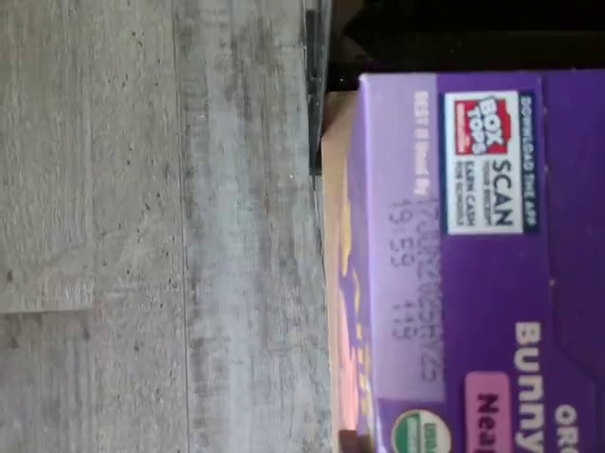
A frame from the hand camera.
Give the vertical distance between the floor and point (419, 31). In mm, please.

about 139 mm

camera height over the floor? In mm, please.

about 371 mm

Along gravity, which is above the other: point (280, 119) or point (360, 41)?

point (360, 41)

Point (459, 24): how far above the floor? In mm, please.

about 142 mm

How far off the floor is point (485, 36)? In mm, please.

about 139 mm

